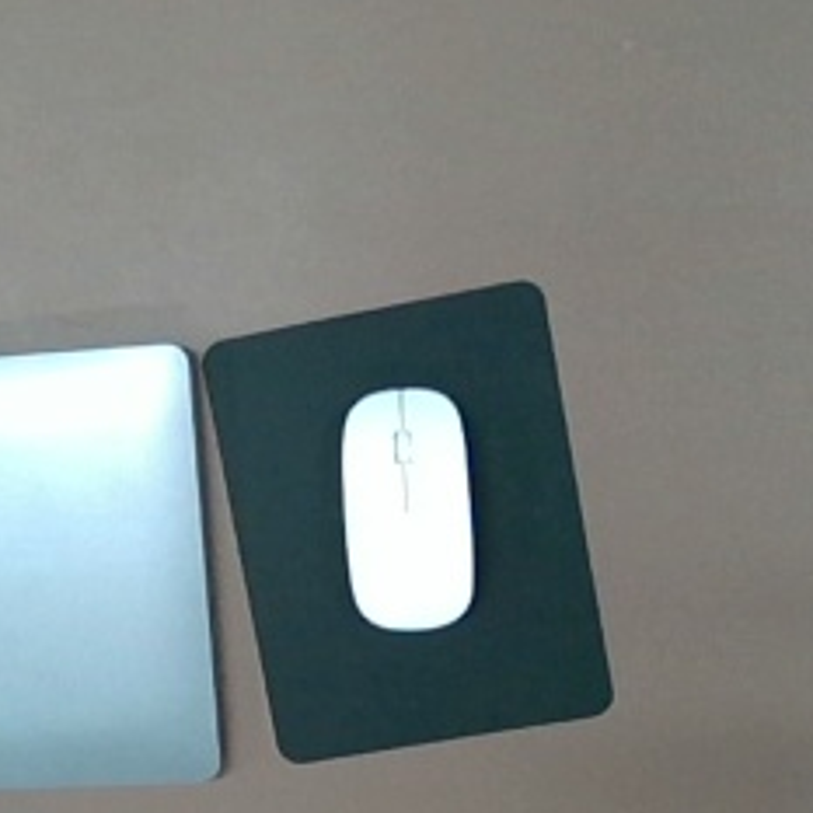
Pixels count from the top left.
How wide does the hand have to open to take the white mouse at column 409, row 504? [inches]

Approx. 2.2 in.

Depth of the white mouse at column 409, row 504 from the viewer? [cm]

Approx. 62.1 cm.

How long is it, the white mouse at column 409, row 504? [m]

Approx. 0.111 m.

